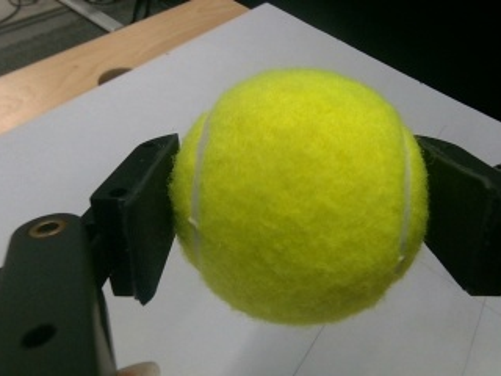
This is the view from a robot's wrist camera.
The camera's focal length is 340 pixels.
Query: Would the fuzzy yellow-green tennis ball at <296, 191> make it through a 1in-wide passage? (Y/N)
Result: N
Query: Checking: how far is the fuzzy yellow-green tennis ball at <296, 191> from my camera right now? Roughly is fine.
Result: 7cm
